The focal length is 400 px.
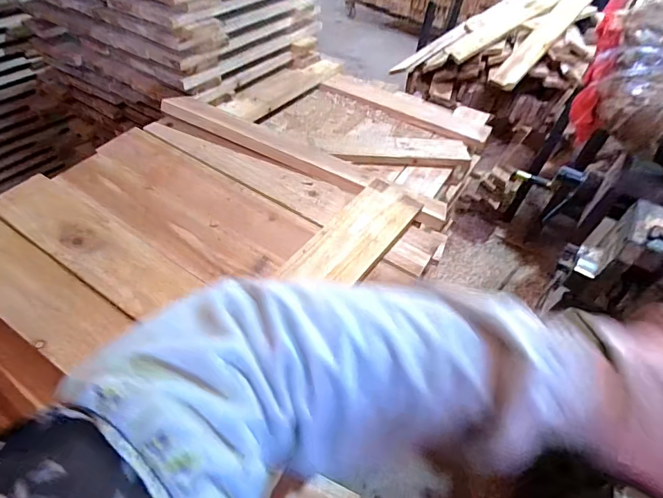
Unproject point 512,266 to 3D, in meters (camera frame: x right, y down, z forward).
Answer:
(0.772, 0.077, 1.776)

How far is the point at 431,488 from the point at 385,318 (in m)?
1.152

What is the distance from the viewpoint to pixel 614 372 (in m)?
0.223

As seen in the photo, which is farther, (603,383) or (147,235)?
(147,235)

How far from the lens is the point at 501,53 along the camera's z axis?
4.911 ft

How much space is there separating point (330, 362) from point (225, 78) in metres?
0.796

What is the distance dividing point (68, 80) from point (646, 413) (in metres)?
1.095

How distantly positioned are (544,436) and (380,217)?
0.352 m

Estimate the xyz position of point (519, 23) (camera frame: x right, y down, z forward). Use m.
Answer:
(0.680, -0.818, 1.510)

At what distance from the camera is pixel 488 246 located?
6.054ft

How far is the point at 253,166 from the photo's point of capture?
603 millimetres

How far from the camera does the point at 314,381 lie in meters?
0.209

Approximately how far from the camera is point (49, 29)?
81.0 cm

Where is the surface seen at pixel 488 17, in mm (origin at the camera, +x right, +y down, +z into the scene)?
(615, -912, 1629)

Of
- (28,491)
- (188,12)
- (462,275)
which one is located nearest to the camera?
(28,491)

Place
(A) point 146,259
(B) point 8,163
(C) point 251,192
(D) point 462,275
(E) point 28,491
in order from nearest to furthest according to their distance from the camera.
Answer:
(E) point 28,491
(A) point 146,259
(C) point 251,192
(B) point 8,163
(D) point 462,275

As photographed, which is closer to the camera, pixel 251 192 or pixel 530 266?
pixel 251 192

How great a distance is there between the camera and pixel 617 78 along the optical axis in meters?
0.787

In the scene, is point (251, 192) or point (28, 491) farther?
point (251, 192)

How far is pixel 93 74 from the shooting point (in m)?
0.846

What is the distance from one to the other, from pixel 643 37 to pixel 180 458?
3.232 ft

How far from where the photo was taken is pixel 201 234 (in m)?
0.515

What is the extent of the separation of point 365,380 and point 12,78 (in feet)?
4.494
